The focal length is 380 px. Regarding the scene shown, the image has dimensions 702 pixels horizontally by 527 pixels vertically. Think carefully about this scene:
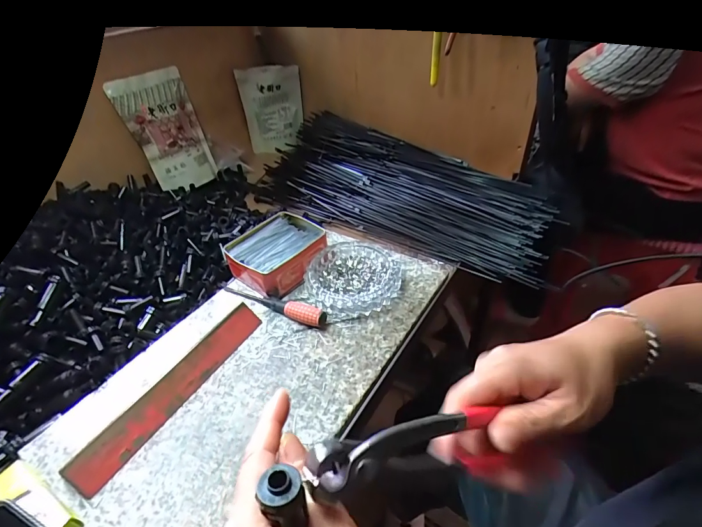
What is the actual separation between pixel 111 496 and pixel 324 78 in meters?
0.910

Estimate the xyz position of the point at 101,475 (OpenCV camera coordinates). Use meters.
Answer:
(-0.229, 0.195, 0.352)

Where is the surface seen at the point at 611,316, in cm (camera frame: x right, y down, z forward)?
(19.9, 4.0, 29.1)

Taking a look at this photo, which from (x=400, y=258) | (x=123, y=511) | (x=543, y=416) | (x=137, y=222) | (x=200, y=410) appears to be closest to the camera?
(x=543, y=416)

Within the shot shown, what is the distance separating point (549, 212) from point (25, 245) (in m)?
0.785

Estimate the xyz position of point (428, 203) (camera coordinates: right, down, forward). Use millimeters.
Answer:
(136, -105, 667)

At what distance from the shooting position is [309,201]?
74.9cm

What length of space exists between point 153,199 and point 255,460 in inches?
25.52

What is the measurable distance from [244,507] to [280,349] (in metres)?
0.288

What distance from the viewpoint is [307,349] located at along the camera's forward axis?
17.69 inches

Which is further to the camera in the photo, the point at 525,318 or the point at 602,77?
the point at 525,318

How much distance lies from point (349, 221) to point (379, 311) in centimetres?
23.6

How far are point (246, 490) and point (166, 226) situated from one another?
0.560 meters

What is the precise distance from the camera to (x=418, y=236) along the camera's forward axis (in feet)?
1.993

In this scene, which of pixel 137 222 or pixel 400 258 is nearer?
pixel 400 258

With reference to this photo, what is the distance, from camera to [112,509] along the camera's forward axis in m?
0.333

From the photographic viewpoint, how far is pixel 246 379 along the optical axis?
424 millimetres

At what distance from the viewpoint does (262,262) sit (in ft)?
1.728

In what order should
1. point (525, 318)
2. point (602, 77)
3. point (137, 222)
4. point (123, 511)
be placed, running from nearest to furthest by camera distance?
point (123, 511), point (137, 222), point (602, 77), point (525, 318)

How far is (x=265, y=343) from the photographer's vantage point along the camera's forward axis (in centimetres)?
46.1

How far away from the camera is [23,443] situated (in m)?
0.387

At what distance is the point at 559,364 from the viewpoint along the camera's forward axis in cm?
23.0

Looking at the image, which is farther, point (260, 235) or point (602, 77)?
point (602, 77)
